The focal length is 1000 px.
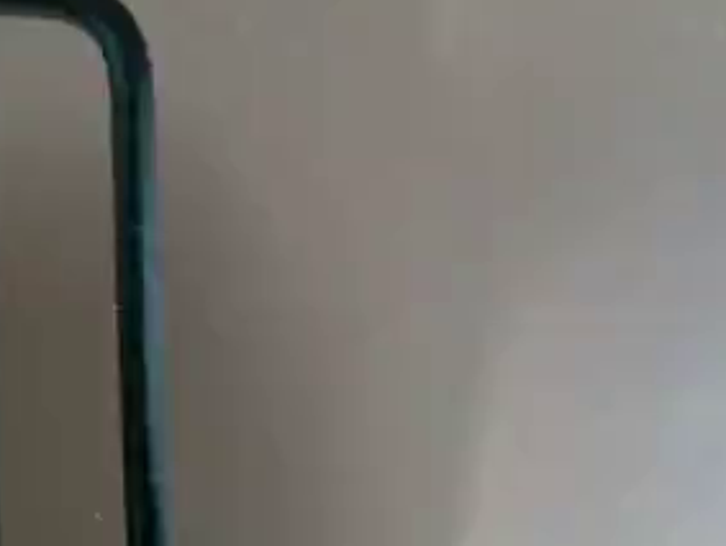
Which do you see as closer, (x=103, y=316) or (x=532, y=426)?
(x=103, y=316)

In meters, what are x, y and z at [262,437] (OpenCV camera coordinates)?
(-0.031, 0.052, 0.311)

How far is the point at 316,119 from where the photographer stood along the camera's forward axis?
0.305 m

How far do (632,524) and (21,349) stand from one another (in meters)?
0.205

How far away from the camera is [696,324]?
0.327 m

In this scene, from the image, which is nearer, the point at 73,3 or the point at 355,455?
the point at 73,3

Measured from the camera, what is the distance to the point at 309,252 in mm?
308

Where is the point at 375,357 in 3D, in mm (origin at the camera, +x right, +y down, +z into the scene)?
(4, 27, 314)

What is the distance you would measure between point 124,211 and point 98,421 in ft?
0.389

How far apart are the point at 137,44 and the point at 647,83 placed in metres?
0.182

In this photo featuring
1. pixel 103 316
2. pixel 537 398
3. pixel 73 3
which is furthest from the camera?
pixel 537 398

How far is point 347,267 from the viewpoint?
31.0cm

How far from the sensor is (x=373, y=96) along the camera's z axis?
0.306 metres

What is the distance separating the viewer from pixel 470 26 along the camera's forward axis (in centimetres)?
30.9

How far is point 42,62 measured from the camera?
29.2 centimetres

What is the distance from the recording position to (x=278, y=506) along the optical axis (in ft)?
1.030

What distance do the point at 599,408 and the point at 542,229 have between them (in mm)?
63

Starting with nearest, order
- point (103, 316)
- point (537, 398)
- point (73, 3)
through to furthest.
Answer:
point (73, 3)
point (103, 316)
point (537, 398)

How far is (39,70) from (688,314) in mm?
217

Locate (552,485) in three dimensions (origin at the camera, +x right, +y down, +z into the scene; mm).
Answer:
(63, 70, 326)

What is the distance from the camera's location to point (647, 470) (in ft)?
1.081

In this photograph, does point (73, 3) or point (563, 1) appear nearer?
point (73, 3)

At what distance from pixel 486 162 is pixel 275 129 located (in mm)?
66
